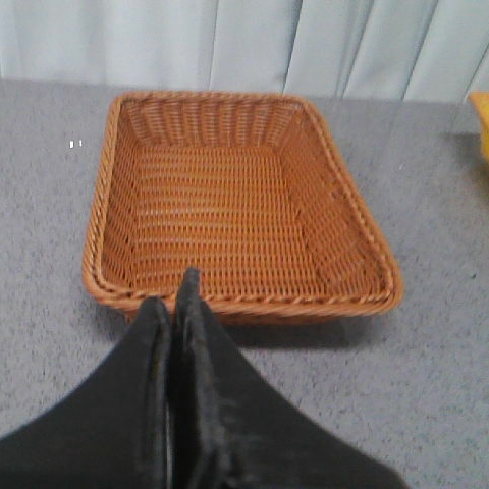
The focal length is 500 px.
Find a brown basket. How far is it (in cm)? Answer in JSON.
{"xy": [231, 185], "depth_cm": 55.5}
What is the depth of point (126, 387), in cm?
7.8
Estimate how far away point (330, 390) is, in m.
0.379
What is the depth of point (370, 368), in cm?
39.6
